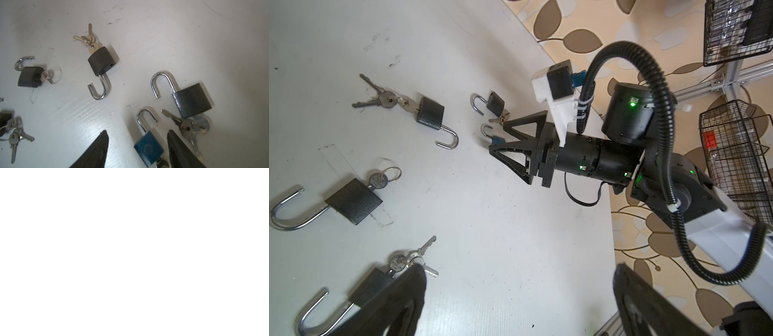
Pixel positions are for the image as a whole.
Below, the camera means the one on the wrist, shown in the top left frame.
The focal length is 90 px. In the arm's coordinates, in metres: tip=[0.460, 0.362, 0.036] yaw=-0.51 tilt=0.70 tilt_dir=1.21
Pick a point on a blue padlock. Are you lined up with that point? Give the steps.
Blue padlock: at (148, 149)
Where the gripper would land if lowered straight down: (139, 129)
Offset right in the image ≈ 0.011 m
Offset up in the image ≈ -0.018 m
Image right, in the arm's axes = (cos(yaw), sin(yaw)) = (cos(-0.51), sin(-0.51)) = (0.873, -0.488)
Image up, in the arm's axes = (-sin(yaw), cos(yaw)) = (0.488, 0.873)
Move = offset right × image right + offset up × image up = 0.011 × (0.873, -0.488) + (-0.018) × (0.488, 0.873) = (0.001, -0.021) m
New position = tip + move = (0.460, 0.362) + (0.001, -0.021) = (0.461, 0.341) m
Length of the move = √(0.001² + (-0.021)²) = 0.021 m
Lined up (within 0.02 m)? 0.021 ≥ 0.02, so no
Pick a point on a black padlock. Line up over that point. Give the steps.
Black padlock: at (192, 101)
Where the gripper would land if lowered straight down: (139, 129)
Offset right in the image ≈ 0.060 m
Offset up in the image ≈ 0.031 m
Image right, in the arm's axes = (cos(yaw), sin(yaw)) = (cos(-0.51), sin(-0.51)) = (0.873, -0.488)
Image up, in the arm's axes = (-sin(yaw), cos(yaw)) = (0.488, 0.873)
Move = offset right × image right + offset up × image up = 0.060 × (0.873, -0.488) + 0.031 × (0.488, 0.873) = (0.068, -0.002) m
New position = tip + move = (0.460, 0.362) + (0.068, -0.002) = (0.528, 0.360) m
Length of the move = √(0.068² + (-0.002)²) = 0.068 m
Lined up to begin with (within 0.02 m)? 0.068 ≥ 0.02, so no
